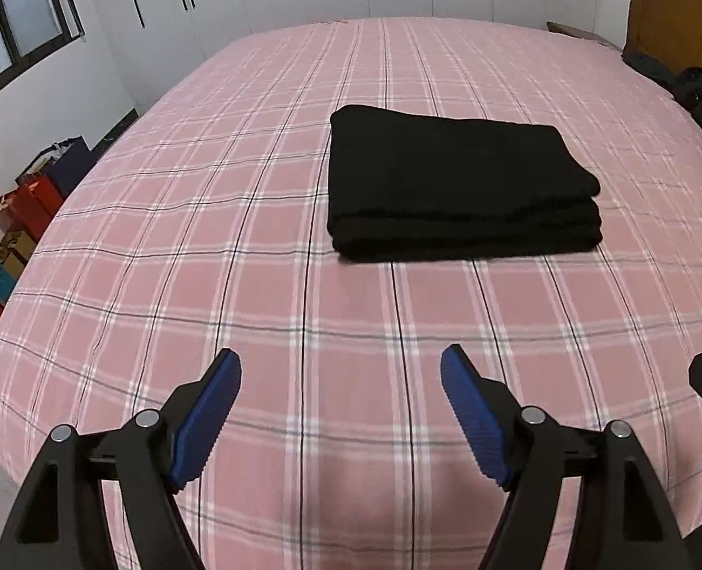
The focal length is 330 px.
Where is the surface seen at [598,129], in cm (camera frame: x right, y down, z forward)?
(48.1, -28.8, 45.7)

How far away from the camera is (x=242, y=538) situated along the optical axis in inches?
7.48

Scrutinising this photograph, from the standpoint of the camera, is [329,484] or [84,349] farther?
[84,349]

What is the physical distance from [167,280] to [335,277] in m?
0.192

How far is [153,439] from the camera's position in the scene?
71mm

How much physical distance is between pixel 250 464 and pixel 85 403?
204mm

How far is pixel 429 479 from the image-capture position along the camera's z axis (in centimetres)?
21.0

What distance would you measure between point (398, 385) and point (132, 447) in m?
0.215

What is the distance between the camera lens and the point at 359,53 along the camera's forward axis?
719 millimetres

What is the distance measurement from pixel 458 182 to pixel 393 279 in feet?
0.396

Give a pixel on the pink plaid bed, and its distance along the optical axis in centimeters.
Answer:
(179, 288), 32.8 centimeters

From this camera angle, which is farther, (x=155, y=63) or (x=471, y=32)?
(x=155, y=63)

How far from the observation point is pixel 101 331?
0.992ft

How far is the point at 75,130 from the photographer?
1.592m

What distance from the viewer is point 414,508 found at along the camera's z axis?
19.9 cm

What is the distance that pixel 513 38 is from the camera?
2.708 ft

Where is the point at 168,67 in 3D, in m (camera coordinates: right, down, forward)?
(-1.387, -1.643, 1.859)

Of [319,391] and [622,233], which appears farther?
[622,233]
